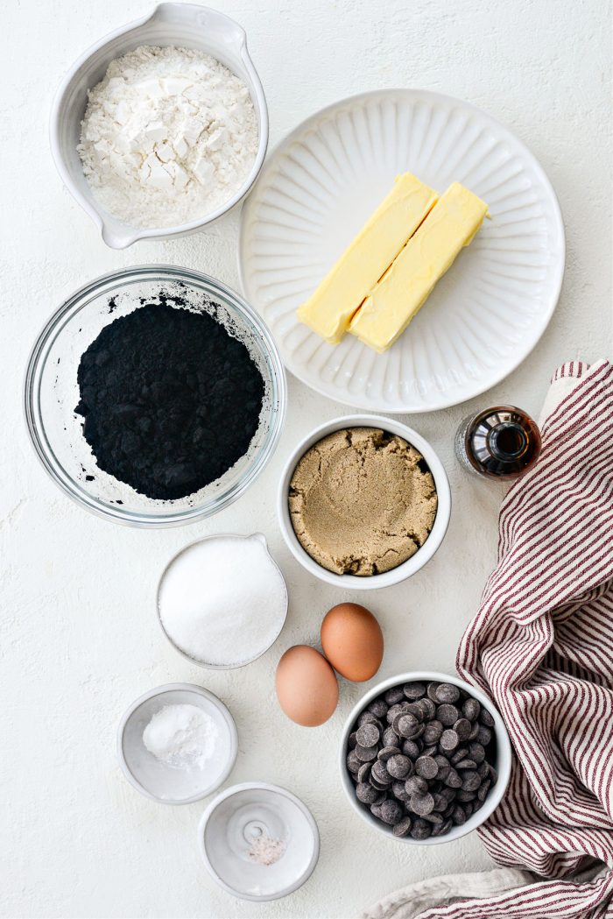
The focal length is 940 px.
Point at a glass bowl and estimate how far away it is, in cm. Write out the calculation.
Position in the image: (64, 393)
Opposite edges: (64, 491), (224, 285)
Size in the image = √((224 - 64)² + (491 - 285)²) = 261 px
Real size ≈ 17.4 cm
Distance from the camera = focal length · real size / size in the image = 940 · 17.4 / 261 = 62.7 cm
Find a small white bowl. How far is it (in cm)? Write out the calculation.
Position in the image: (499, 762)
Opposite edges: (350, 712), (501, 797)
Size in the image = √((501 - 350)² + (797 - 712)²) = 173 px
Real size ≈ 11.1 cm
Distance from the camera = focal length · real size / size in the image = 940 · 11.1 / 173 = 60.3 cm
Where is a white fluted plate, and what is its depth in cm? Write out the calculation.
Position in the image: (341, 205)
Opposite edges: (283, 142), (525, 354)
Size in the image = √((525 - 283)² + (354 - 142)²) = 322 px
Real size ≈ 21.6 cm
Distance from the camera = focal length · real size / size in the image = 940 · 21.6 / 322 = 63.1 cm
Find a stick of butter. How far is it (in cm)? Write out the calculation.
Position in the image: (368, 258)
Opposite edges: (314, 331), (421, 182)
Size in the image = √((421 - 314)² + (331 - 182)²) = 183 px
Real size ≈ 11.8 cm
Distance from the camera = focal length · real size / size in the image = 940 · 11.8 / 183 = 60.6 cm
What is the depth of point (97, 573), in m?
0.661
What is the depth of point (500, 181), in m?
0.630
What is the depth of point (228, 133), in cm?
59.3
